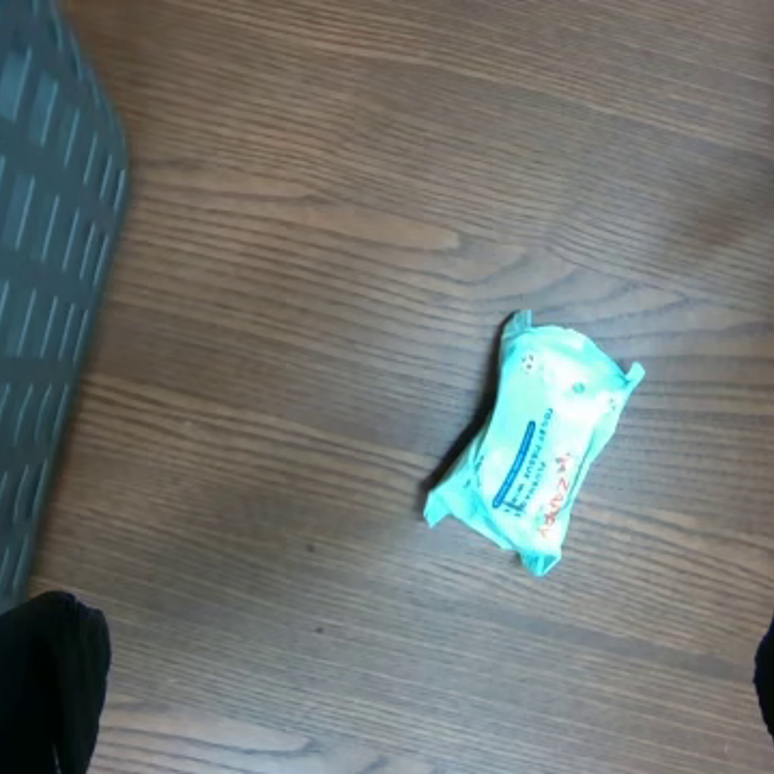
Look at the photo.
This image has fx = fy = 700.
end effector tip to the teal packet distance: 26 centimeters.
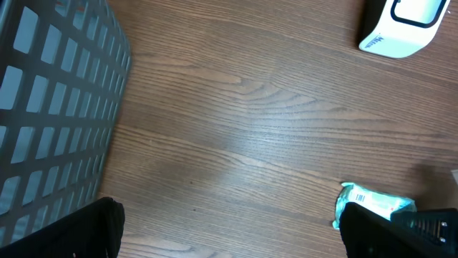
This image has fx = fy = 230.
end effector tip to the green packet distance: 40 centimeters.
